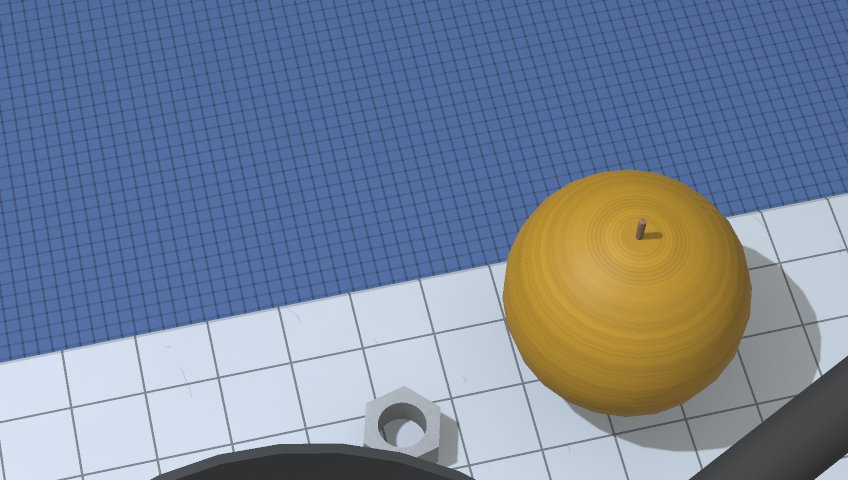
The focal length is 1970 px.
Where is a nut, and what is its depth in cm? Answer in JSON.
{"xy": [408, 410], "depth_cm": 68.2}
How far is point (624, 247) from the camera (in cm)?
63.5
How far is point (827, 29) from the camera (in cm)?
170.9
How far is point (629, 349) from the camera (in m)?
0.633
